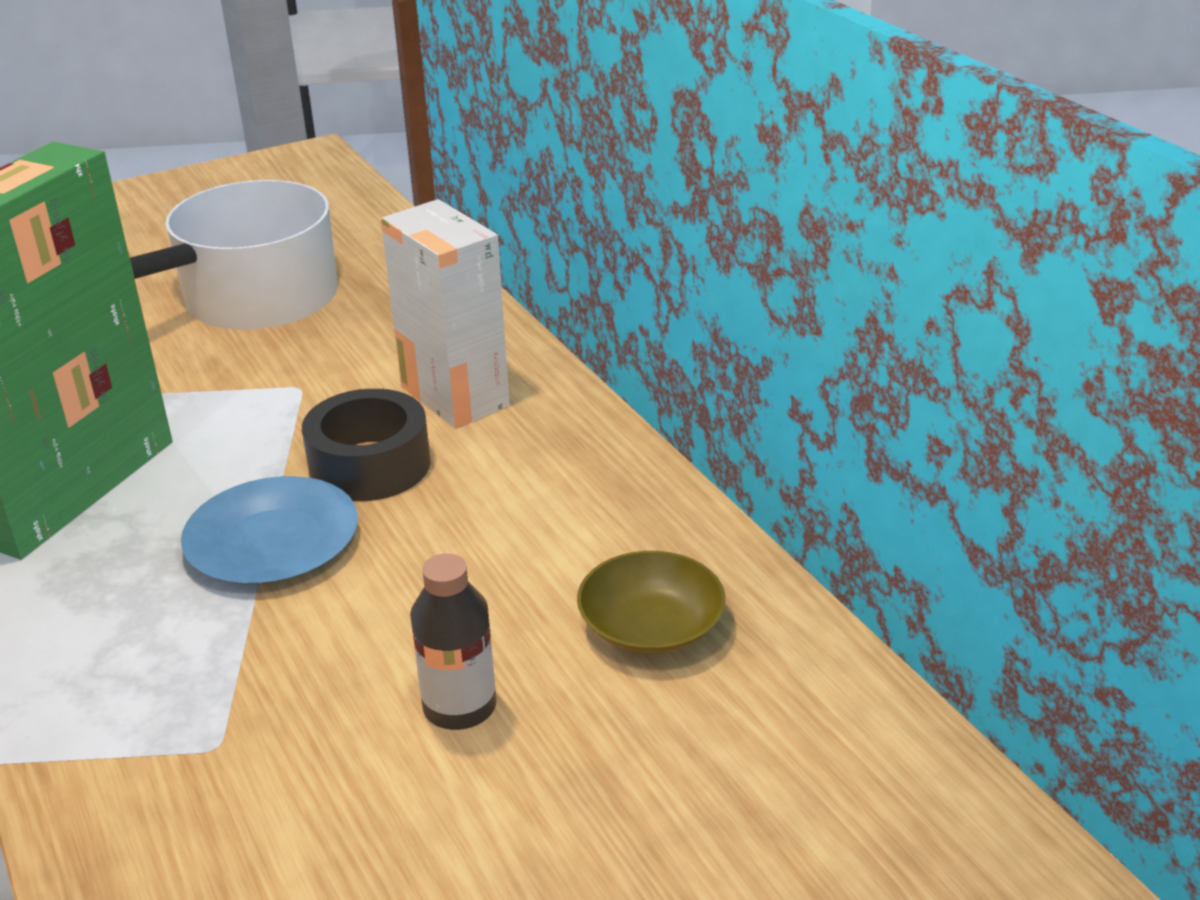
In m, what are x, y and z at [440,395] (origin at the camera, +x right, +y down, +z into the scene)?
(-0.149, -0.051, 1.320)

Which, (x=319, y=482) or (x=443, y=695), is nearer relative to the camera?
(x=443, y=695)

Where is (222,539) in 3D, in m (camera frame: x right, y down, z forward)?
(-0.316, 0.075, 1.184)

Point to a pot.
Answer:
(249, 272)

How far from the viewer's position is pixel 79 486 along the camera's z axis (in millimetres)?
1216

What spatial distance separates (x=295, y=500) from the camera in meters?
1.221

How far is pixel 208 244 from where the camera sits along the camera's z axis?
1576mm

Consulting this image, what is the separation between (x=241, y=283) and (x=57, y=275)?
1.074 feet

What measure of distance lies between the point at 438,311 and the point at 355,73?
1.830 meters

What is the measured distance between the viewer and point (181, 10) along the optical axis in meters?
3.615

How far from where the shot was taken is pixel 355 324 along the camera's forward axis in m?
1.491

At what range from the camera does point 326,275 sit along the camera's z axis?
151.6 centimetres

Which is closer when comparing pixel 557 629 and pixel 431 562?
pixel 431 562

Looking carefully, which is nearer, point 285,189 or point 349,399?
point 349,399

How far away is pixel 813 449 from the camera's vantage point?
134.4 cm

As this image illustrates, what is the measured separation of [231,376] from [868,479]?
631 mm

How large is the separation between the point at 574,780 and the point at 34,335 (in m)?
0.562

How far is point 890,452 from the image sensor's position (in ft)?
4.044
